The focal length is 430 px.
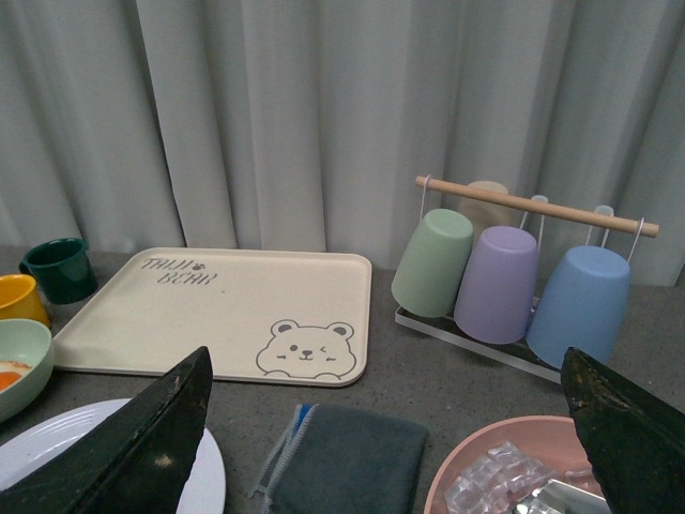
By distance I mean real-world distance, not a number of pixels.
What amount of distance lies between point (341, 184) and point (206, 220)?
219 mm

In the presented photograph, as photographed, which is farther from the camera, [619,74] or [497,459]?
[619,74]

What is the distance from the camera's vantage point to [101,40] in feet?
1.74

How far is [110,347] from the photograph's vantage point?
52.0 centimetres

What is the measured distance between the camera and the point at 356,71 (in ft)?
1.76

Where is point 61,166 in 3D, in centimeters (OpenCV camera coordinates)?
(-44.7, -15.2, 67.0)

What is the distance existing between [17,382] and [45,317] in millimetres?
163

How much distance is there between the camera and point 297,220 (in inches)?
25.94

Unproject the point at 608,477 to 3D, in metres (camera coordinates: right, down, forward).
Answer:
(0.053, 0.043, 0.085)

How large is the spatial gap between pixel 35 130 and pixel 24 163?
6.1 centimetres

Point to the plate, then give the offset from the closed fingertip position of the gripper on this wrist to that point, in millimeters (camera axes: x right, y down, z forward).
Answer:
[204, 483], offset (-123, 162, 252)

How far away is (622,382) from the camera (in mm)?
85

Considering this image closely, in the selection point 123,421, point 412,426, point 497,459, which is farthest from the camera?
point 412,426

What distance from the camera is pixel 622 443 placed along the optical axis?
81 millimetres

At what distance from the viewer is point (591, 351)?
396mm

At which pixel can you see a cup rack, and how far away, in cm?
(536, 207), 47.8 cm

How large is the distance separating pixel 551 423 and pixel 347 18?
1.576 feet

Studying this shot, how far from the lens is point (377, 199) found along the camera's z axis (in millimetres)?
623

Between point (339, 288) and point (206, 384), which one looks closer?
point (206, 384)
